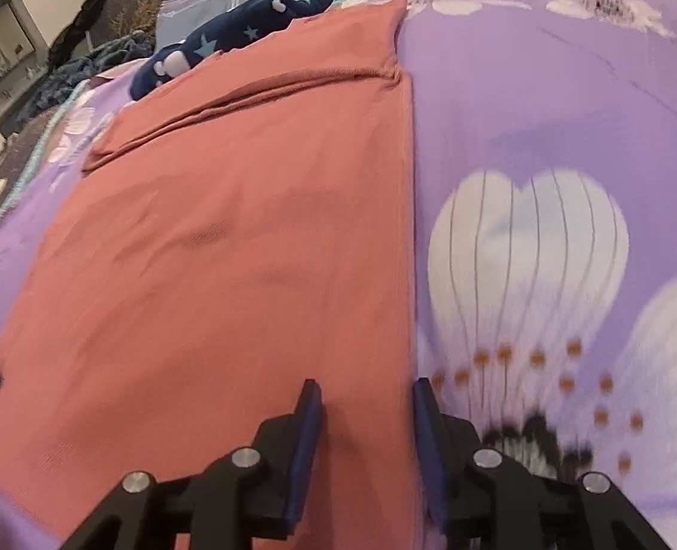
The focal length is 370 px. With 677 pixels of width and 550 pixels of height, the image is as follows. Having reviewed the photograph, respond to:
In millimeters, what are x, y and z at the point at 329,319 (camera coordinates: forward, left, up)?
(143, 3, -17)

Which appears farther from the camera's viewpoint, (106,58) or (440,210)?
(106,58)

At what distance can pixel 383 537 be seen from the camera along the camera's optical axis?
3.53 inches

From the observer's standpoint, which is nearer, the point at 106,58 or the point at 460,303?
the point at 460,303

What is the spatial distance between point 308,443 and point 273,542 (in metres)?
0.04

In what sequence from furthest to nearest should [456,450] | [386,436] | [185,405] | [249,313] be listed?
1. [249,313]
2. [185,405]
3. [386,436]
4. [456,450]

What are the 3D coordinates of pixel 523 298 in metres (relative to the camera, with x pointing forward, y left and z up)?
(0.120, -0.066, -0.008)

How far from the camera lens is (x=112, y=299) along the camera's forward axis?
194 millimetres

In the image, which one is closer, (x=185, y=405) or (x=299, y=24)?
(x=185, y=405)

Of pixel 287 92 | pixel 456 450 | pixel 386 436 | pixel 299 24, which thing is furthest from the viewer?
pixel 299 24

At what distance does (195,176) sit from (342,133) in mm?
109

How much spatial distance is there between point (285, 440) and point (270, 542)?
46mm

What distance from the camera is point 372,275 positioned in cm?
14.8

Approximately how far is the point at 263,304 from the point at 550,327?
11.6cm

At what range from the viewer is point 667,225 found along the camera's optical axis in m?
0.11

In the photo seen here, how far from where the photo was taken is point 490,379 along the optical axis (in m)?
0.11

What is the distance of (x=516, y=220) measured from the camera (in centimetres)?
13.9

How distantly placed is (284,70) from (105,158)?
23.6 centimetres

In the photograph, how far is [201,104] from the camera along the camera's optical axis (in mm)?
321

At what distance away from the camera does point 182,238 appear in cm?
20.6

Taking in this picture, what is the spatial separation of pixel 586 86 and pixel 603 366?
17.9cm

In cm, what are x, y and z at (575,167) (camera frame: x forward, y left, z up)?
(14.2, -11.0, 5.3)

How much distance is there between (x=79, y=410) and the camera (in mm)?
150
